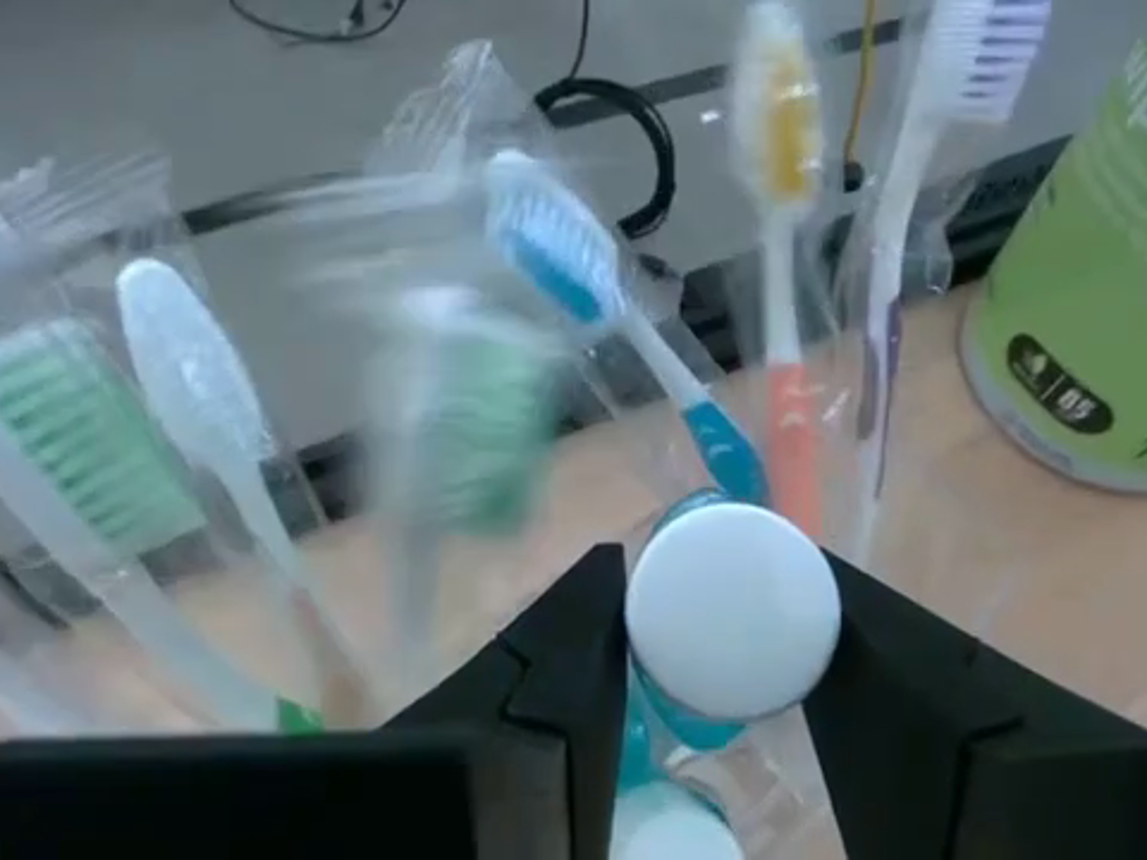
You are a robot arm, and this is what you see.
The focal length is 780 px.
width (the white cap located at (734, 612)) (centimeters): 2
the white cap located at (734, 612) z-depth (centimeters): 8
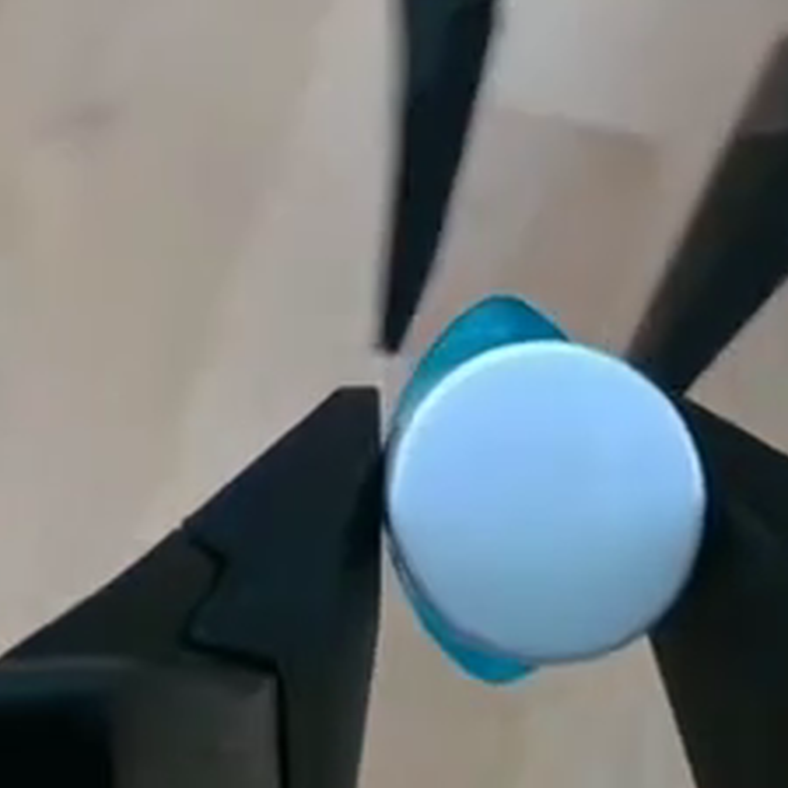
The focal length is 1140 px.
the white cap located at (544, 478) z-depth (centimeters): 8
